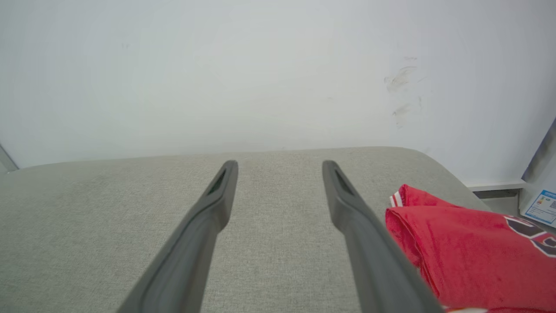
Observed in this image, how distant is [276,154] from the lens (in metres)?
0.483

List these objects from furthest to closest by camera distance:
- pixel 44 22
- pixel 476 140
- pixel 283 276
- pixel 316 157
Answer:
pixel 476 140, pixel 44 22, pixel 316 157, pixel 283 276

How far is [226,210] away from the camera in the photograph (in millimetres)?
85

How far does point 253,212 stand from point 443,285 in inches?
9.17

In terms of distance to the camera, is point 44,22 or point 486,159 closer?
point 44,22

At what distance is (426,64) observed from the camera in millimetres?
554

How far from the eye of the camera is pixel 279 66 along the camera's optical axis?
1.876ft

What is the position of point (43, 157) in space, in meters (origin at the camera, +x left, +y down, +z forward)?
(0.875, 0.012, 0.752)

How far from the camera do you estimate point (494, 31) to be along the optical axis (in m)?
0.505

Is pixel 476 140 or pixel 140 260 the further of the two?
pixel 476 140

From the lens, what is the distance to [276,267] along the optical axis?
243 mm

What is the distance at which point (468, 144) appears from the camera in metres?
0.662

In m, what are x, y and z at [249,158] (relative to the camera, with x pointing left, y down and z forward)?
(0.062, 0.010, 0.472)

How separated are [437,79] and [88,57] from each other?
976 mm

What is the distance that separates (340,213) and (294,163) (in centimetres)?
35.2

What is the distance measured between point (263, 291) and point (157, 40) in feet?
2.059

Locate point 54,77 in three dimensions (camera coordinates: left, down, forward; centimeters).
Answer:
(66.8, -22.9, 60.4)

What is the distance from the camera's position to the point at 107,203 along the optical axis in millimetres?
356

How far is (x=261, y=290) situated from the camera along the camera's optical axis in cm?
22.4

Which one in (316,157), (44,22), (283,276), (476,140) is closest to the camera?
(283,276)

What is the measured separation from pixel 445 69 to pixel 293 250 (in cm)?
63.3

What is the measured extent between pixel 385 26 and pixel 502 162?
2.078 ft
